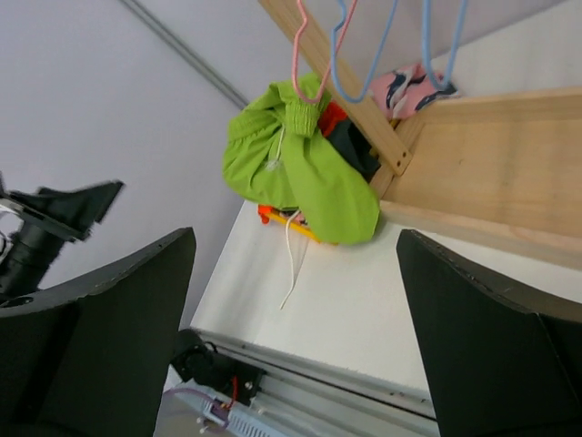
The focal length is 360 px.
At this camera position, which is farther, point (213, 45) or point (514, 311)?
point (213, 45)

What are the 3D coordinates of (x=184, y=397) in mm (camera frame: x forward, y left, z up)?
(651, 205, -326)

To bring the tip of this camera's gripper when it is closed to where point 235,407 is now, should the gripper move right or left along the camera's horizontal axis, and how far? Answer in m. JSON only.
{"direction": "left", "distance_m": 0.104}

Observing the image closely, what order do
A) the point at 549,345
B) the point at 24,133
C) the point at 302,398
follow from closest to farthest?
the point at 549,345, the point at 302,398, the point at 24,133

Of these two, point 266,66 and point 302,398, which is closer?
point 302,398

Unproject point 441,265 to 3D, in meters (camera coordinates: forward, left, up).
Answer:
(0.110, -0.046, -0.014)

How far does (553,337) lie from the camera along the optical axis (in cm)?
6.4

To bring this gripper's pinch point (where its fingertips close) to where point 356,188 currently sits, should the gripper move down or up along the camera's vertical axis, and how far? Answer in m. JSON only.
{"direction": "up", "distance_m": 0.064}

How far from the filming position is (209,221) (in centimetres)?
101.2

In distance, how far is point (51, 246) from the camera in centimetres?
46.1

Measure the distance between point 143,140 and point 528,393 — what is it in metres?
0.960

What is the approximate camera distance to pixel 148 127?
898 millimetres

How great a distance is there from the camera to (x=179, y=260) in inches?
5.53

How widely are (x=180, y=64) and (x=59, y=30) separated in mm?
266

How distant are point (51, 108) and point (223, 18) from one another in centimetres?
44.2

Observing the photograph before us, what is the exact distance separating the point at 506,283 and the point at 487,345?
17 millimetres

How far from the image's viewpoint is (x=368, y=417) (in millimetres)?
457

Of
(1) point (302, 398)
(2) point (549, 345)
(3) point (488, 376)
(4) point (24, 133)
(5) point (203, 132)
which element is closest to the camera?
(2) point (549, 345)

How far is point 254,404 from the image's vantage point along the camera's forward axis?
60.6 cm

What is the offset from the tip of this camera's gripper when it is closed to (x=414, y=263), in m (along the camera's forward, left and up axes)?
(-0.014, -0.047, 0.000)

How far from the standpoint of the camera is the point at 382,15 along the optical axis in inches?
28.85

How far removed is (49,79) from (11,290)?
52.3cm

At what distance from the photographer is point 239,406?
2.011 feet

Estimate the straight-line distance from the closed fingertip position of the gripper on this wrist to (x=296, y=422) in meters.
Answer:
0.476

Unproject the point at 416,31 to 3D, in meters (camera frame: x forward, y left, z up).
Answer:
(0.740, -0.254, 0.397)

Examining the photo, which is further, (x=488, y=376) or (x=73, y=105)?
(x=73, y=105)
